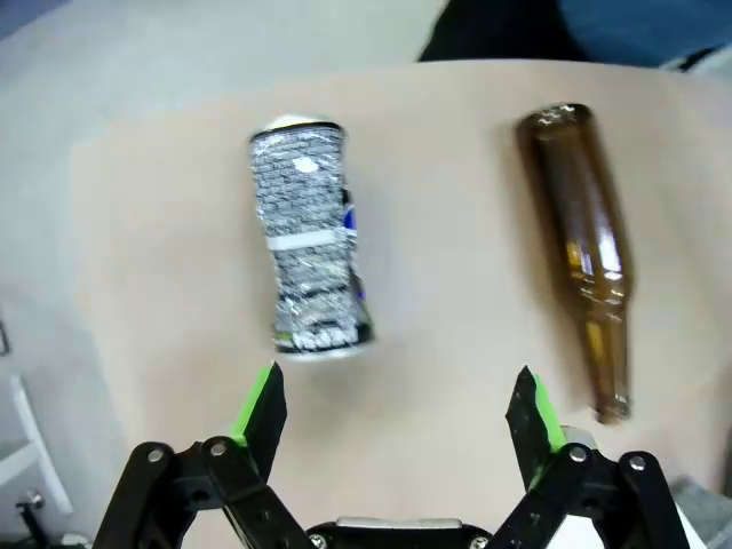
The picture puts point (659, 499) at a depth of 2.7in.
The picture puts point (308, 345) at a depth of 6.9in.
The vector from point (308, 345) to point (667, 151) has a length of 15.2in.
The distance between the camera and point (591, 264) comes out to 9.0in.
The distance of point (591, 264) from point (524, 523) is about 8.0in.
The z-distance from the camera to point (524, 523) is 2.8in.
Point (587, 199) sits 9.1in from the camera.
A straight line from point (609, 270) to point (659, 499) would be 7.4in long.
